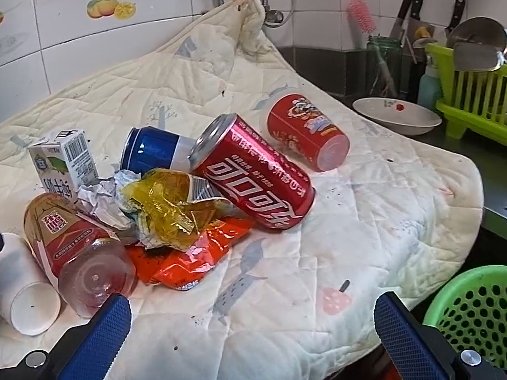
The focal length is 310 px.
Q: To get the tea bottle at <73, 245> sliding away from the red snack cup at <306, 131>, which side of it do I hit, right or left, camera view?
A: Right
Q: Would a gripper nudging the green dish rack at <494, 116> straight to the image's vertical midline push it left or right?
A: Left
Q: Applying a synthetic depth-of-field filter focused right near the lens, which would lose less detail, the red snack cup at <306, 131> or the white paper cup at <19, 289>?
A: The white paper cup
Q: Scanning the photo from the right edge inward, does the tea bottle at <73, 245> show up earlier than the red snack cup at <306, 131>?
A: No
Q: Filling the blank in 'the red cola can at <251, 175> is to the ___ of the white paper cup at <19, 289>', which word makes it true, right or left?
A: Right
Q: Suppose the camera faces due south. Is the white paper cup at <19, 289> on the west or east side of the red cola can at <251, 175>?
A: East
